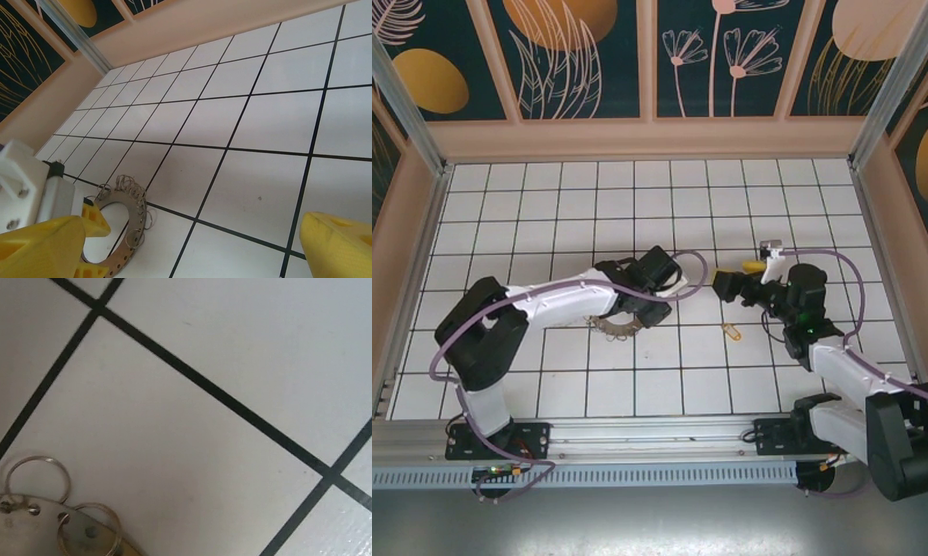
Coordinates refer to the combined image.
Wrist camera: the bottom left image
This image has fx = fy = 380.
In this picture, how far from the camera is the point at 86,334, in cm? Approximately 13.8 cm
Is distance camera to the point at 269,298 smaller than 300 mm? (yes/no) Yes
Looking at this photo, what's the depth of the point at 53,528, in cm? Approximately 13.4 cm
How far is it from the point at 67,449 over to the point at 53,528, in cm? Approximately 3.0 cm
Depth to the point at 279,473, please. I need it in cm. Approximately 13.4 cm
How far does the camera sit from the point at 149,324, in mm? Approximately 137 mm
